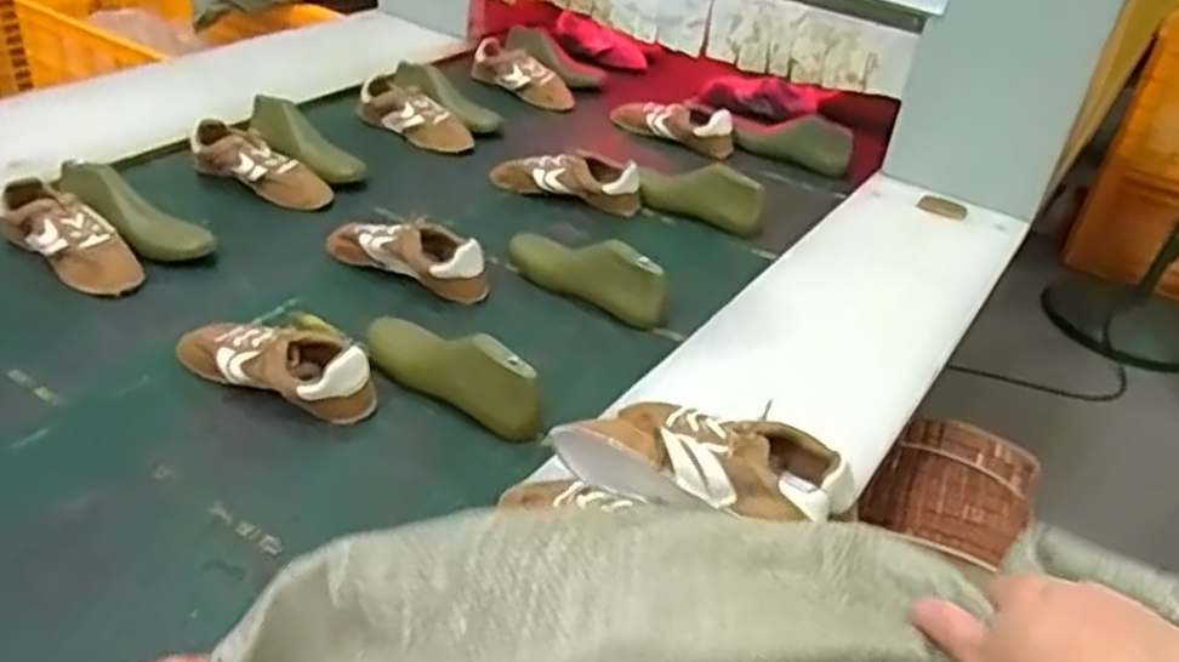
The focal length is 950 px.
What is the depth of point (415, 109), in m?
1.560
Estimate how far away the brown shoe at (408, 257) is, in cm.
120.8
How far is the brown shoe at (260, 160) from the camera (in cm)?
133.6
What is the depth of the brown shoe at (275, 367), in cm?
99.0
